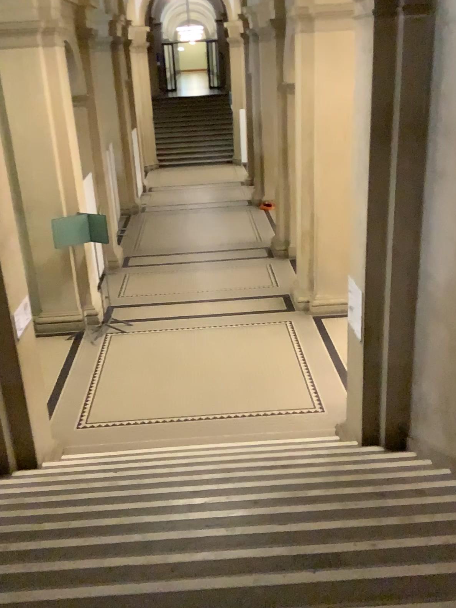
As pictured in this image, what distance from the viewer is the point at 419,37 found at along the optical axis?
399 centimetres

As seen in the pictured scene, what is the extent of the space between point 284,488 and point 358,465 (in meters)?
0.77

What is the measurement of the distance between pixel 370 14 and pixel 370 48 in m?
0.23

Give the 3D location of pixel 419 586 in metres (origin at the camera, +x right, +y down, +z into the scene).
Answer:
(0.72, 1.06, 2.37)

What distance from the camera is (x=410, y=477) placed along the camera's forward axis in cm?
396

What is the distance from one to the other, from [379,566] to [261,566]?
0.48 m

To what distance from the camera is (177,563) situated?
2628mm

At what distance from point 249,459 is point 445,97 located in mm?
2981

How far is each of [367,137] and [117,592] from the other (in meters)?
3.45

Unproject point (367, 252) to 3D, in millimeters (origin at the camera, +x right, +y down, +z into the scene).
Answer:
(1073, -394, 4695)

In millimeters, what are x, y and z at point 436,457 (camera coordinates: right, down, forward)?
(1461, 1070, 4373)

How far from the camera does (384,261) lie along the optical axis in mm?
4682

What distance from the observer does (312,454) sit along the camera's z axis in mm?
4890

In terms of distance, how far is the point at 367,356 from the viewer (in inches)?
195

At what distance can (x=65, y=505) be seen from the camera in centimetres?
380

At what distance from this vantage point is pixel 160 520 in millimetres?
3369

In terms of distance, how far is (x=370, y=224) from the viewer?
4.62m
